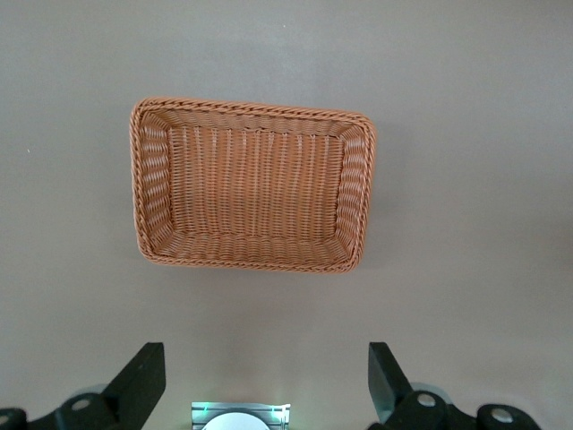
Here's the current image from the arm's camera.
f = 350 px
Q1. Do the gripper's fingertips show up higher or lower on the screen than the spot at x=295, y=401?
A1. Higher

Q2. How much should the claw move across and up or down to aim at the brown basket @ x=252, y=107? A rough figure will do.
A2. Left by 4 cm / up by 19 cm

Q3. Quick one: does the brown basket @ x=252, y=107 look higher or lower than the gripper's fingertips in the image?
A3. Higher

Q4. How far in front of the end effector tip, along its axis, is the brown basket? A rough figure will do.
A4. 33 cm

